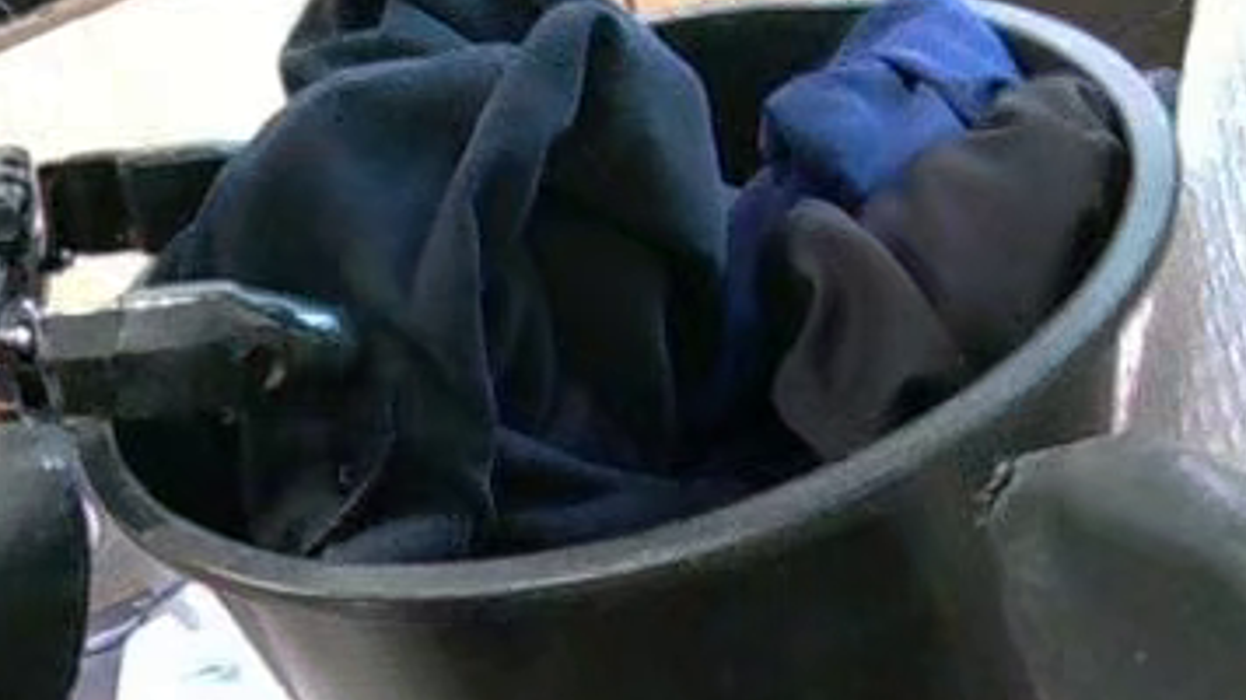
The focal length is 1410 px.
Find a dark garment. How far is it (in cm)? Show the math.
Position in the image: (897, 306)
Endpoints: (784, 351), (1124, 164)
Size in the image = sqrt((1124 - 784)^2 + (351 - 164)^2) = 388 px
Physical size ≈ 8.7 cm
Depth = focal length * physical size / size in the image = 1410 * 8.7 / 388 = 31.6 cm
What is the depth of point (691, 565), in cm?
27.1
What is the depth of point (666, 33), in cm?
48.0
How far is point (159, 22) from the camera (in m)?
1.187
